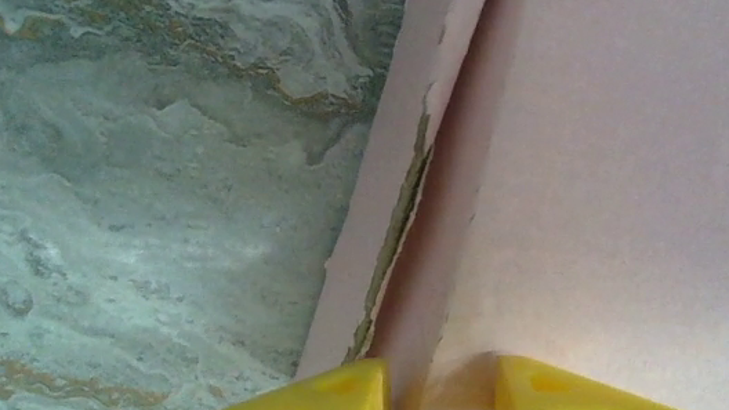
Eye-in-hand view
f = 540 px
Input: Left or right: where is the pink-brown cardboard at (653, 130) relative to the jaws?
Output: Right, that's it.
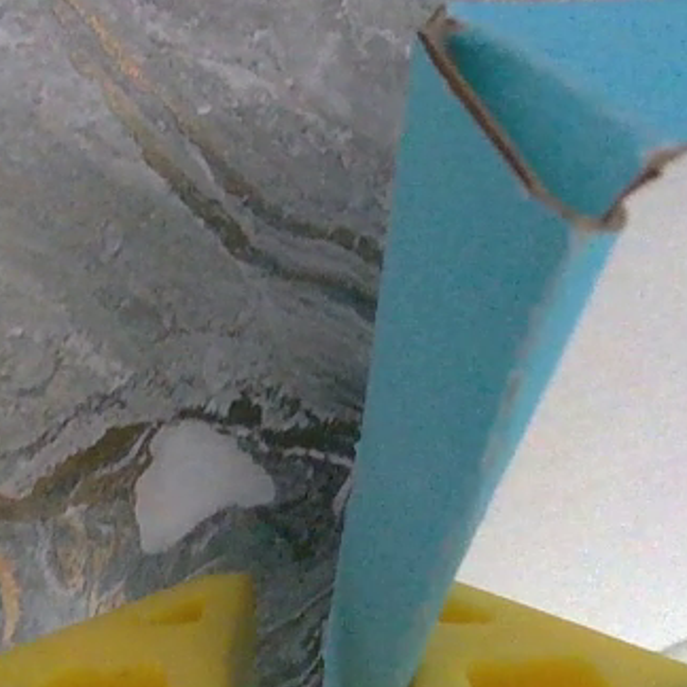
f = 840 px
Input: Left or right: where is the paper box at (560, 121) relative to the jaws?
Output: Right, that's it.
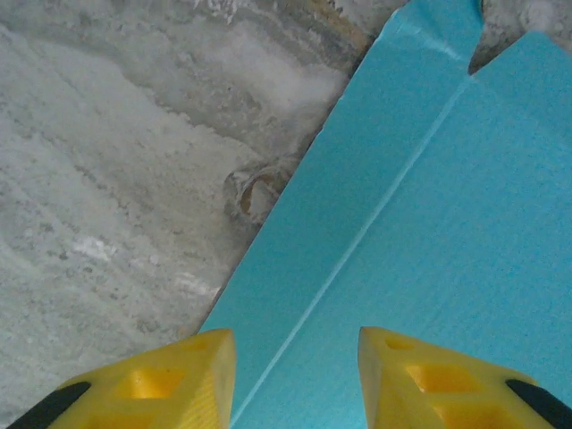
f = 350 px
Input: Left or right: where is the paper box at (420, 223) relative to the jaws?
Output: Right, that's it.
